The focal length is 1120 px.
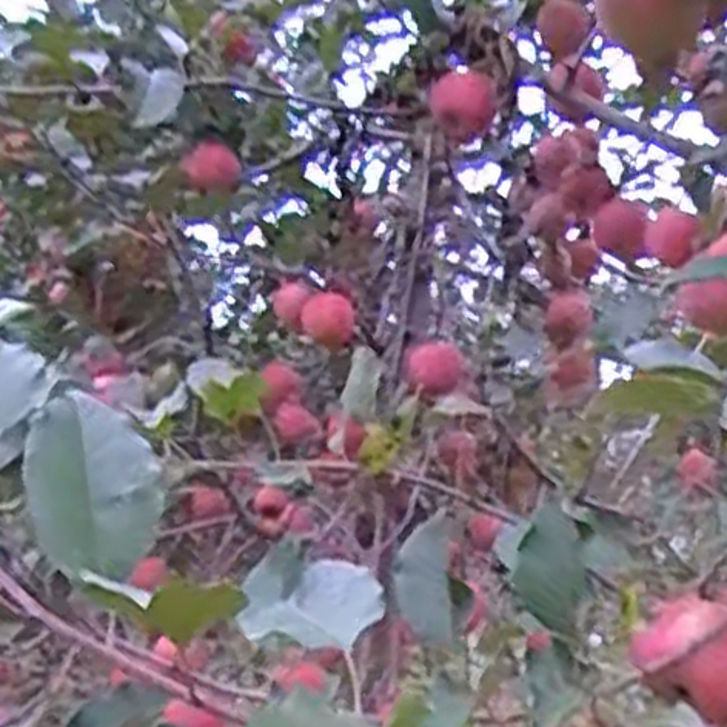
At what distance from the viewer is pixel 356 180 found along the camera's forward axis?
212.8cm

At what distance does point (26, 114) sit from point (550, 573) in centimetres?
83.2

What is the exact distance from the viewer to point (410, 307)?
222.6 centimetres

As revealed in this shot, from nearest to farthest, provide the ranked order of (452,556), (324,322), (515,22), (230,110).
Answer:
(452,556)
(515,22)
(324,322)
(230,110)

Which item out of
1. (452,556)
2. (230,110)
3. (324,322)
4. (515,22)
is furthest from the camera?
(230,110)

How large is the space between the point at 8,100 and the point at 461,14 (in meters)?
0.481

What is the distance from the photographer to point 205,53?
44.52 inches

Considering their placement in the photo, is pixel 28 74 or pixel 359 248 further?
pixel 359 248

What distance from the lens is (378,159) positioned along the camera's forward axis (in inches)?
84.82

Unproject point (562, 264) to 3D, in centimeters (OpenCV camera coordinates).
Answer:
(38.3, -19.1, 214.1)

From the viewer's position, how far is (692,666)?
72.8 cm

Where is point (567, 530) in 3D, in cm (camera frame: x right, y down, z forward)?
(12.9, 10.6, 71.2)

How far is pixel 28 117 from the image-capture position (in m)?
1.251

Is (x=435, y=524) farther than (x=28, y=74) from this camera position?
No

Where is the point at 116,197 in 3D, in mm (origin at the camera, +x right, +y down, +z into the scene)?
(-314, -210, 1433)

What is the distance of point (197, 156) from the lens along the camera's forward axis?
6.941 ft

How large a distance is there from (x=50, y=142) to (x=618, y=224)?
80.5 centimetres

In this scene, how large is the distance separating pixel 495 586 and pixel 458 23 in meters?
0.670

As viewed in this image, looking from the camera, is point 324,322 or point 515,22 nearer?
point 515,22

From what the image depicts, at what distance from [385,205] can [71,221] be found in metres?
0.909

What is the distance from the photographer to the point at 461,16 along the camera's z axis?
3.871 feet

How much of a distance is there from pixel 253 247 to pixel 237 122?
0.641 metres

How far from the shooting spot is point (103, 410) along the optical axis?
0.544 m
